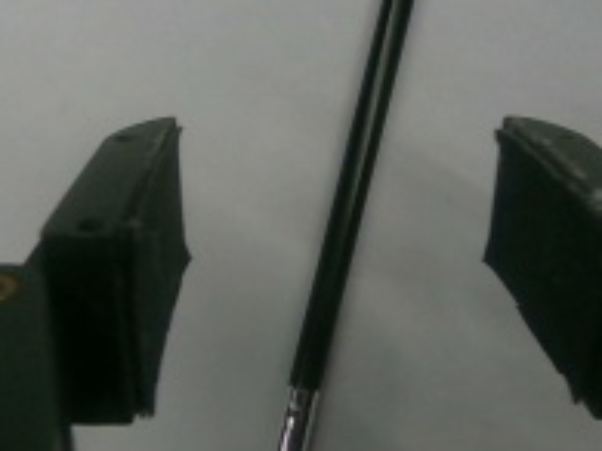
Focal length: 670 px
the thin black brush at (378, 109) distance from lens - 4.9 in
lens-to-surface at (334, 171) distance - 5.0 in
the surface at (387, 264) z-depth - 4.9 in
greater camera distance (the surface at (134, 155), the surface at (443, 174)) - The surface at (443, 174)
